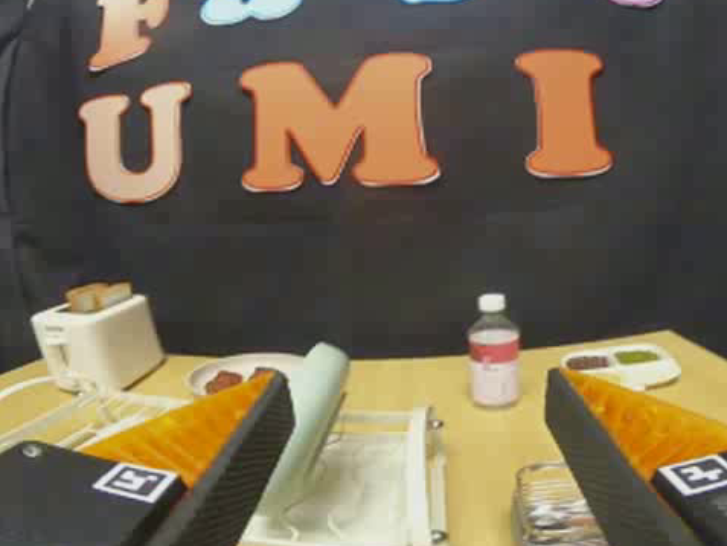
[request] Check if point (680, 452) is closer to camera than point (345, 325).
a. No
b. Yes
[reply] b
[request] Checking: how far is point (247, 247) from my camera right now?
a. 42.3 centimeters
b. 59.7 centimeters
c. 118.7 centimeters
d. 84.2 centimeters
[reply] d
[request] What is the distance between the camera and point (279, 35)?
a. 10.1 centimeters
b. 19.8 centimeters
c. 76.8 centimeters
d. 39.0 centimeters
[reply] c
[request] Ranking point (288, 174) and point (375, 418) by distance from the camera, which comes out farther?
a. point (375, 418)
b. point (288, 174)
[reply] b
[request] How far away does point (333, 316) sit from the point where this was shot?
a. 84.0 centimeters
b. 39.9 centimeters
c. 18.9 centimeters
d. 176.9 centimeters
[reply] a
